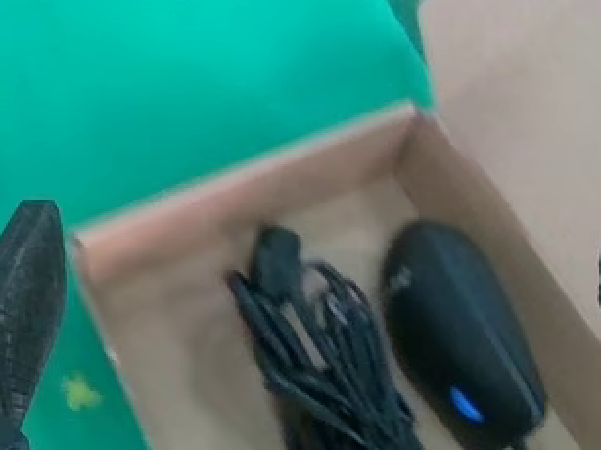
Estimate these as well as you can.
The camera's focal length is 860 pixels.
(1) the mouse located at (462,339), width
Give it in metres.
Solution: 0.052 metres
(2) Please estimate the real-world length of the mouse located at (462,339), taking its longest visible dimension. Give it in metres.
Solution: 0.102 metres
